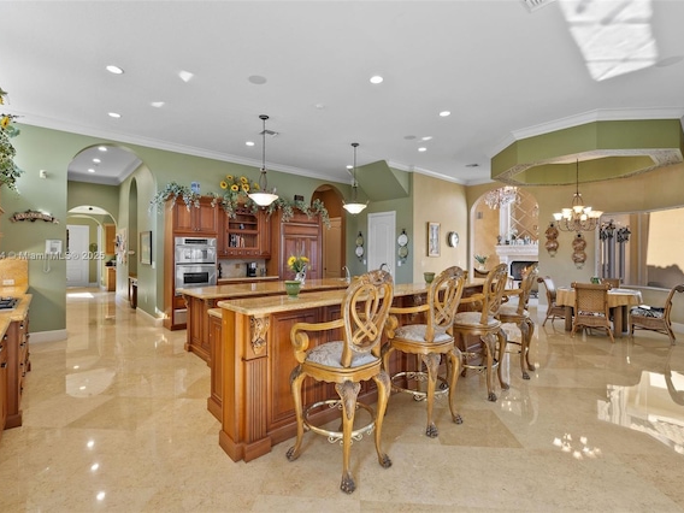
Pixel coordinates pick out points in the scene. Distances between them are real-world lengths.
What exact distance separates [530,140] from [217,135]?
474 cm

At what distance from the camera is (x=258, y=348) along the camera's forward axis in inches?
89.8

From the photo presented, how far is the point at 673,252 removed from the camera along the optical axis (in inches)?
245

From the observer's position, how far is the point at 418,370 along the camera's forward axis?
3412 mm

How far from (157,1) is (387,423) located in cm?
362

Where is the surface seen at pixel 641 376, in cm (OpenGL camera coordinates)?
(325, -130, -391)

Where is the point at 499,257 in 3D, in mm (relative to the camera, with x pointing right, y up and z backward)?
(4624, -15, -10544)

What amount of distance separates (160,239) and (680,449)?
6.80 meters

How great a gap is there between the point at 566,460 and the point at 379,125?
4.37m

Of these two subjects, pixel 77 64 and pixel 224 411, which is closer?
pixel 224 411

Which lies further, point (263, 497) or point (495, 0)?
point (495, 0)

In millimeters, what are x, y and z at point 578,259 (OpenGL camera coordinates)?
(4948, -61, -7518)

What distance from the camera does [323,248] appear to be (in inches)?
319

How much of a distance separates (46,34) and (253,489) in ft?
12.8

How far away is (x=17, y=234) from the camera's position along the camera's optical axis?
4.75 meters

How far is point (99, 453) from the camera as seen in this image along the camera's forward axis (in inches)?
90.9

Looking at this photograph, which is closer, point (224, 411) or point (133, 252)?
point (224, 411)

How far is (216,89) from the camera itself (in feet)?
13.1

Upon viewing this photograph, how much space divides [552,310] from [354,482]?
225 inches

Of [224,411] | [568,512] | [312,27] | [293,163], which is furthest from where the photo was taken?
[293,163]

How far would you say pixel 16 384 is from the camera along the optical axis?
101 inches

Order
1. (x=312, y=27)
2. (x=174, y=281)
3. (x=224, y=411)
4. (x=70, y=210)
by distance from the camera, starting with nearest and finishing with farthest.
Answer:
(x=224, y=411), (x=312, y=27), (x=174, y=281), (x=70, y=210)

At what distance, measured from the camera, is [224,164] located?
669 cm
